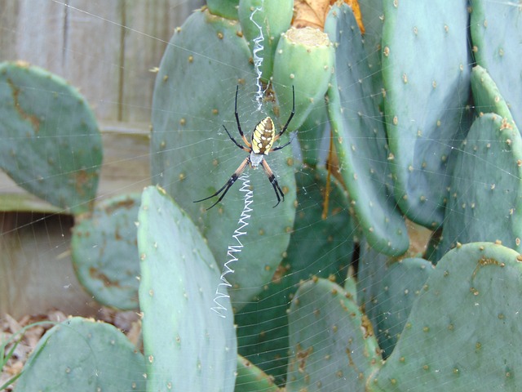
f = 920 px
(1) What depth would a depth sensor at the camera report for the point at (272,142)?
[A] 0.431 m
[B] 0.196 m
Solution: [A] 0.431 m
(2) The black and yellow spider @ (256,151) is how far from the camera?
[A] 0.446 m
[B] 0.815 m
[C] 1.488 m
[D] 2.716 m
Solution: [A] 0.446 m
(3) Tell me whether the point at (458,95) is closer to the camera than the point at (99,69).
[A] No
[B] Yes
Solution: [B] Yes
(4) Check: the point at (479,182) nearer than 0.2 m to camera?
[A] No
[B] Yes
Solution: [A] No
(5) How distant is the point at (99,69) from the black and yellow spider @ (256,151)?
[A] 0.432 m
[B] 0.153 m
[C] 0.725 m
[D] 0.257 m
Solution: [B] 0.153 m
